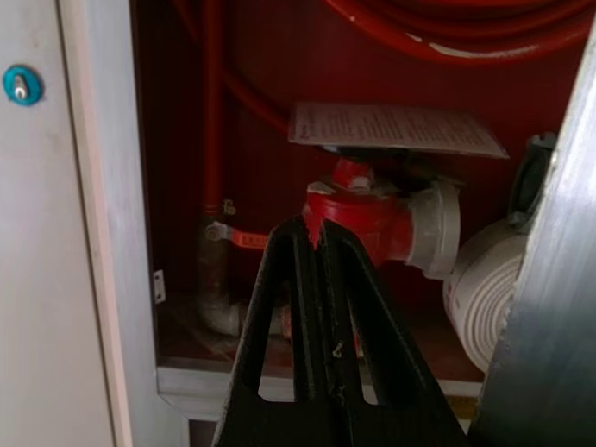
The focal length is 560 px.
Prompt: Let me know the depth of point 486,2.
Response: about 47.1 cm

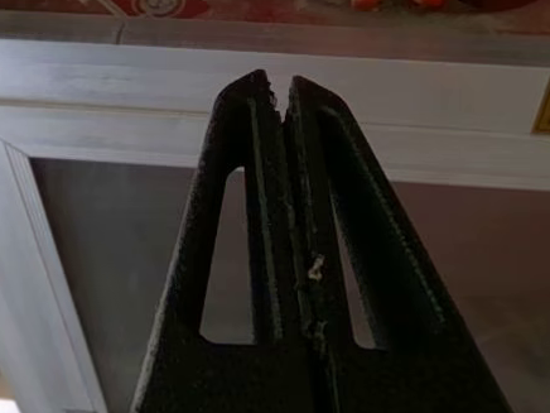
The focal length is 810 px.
Prompt: Let me know the depth of point 445,224.
Response: about 39.4 cm

